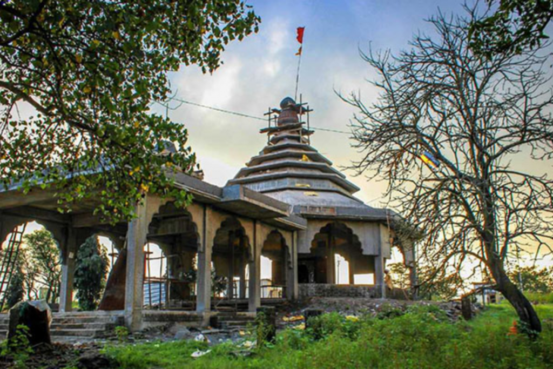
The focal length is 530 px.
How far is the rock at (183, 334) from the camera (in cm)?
1245.3
